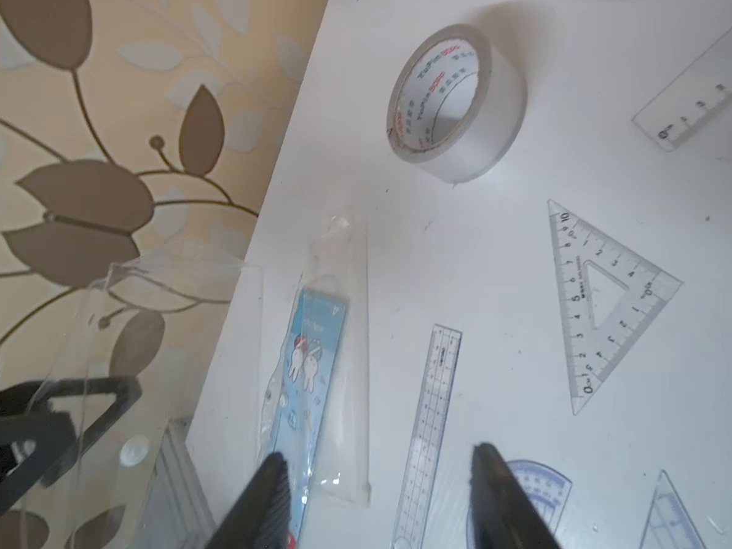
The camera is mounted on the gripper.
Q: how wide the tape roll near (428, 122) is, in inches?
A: 3.9 in
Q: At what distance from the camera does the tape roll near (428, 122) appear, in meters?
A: 0.348 m
